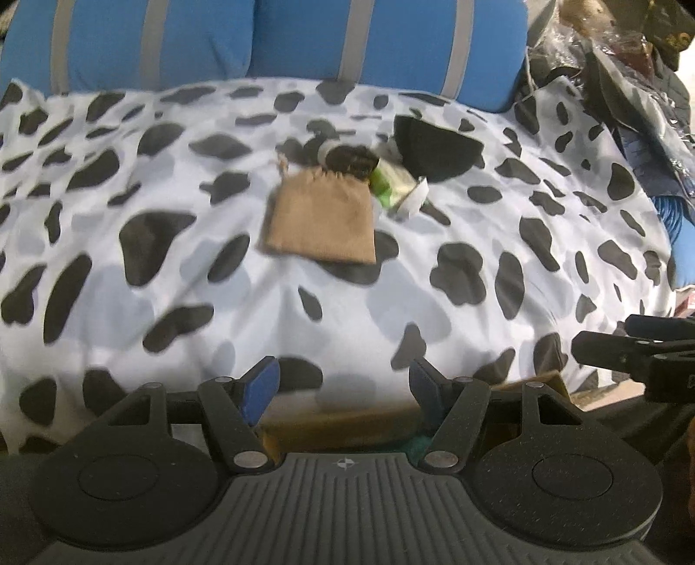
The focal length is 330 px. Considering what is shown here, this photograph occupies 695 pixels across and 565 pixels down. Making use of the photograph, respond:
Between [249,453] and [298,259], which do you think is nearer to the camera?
[249,453]

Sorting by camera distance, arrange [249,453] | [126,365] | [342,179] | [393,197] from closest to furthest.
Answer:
[249,453], [126,365], [342,179], [393,197]

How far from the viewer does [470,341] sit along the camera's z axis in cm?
28.1

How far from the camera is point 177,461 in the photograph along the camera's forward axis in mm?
54

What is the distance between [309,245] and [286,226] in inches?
1.10

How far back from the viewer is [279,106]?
1.479 ft

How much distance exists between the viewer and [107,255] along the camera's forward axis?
23.5cm

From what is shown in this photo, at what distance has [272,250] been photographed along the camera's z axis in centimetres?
27.8

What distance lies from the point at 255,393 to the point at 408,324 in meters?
0.186

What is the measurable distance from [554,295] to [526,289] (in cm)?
4.5

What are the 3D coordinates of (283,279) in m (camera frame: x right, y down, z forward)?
(-0.050, -0.009, 0.261)

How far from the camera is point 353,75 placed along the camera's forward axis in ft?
1.728

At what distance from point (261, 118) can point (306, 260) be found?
28.3 cm

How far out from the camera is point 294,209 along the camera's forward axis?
288 mm

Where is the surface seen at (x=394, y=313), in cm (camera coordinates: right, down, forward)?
(4.2, 2.0, 27.2)

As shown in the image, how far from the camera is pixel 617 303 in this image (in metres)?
0.348

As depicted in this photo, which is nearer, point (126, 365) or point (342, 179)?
point (126, 365)

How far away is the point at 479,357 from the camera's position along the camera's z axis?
28.2 centimetres

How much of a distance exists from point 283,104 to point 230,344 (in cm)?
41.1

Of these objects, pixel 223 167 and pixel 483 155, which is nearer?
pixel 223 167

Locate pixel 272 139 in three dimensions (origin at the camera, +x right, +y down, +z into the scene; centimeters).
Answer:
(-9.7, -20.2, 39.3)

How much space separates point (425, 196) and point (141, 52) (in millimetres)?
565

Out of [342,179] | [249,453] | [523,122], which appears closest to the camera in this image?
[249,453]
